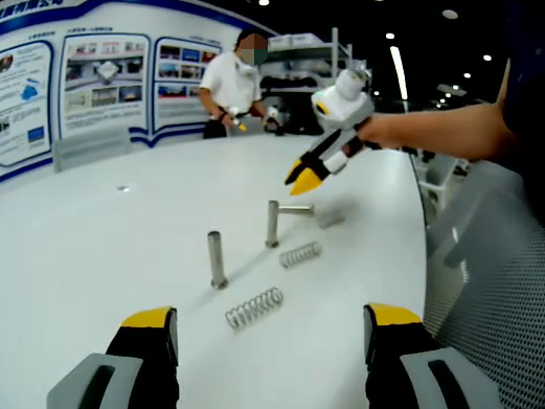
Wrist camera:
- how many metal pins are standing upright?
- two
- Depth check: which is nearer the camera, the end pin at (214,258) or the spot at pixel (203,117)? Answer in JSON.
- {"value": "end pin at (214,258)"}
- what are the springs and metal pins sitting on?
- the white table
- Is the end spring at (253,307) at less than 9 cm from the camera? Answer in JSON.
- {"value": false}
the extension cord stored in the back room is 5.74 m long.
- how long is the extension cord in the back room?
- the extension cord is 5.74 m long.
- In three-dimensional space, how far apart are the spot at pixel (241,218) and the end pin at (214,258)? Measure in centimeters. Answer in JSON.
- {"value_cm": 15.8}
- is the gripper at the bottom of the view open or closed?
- open
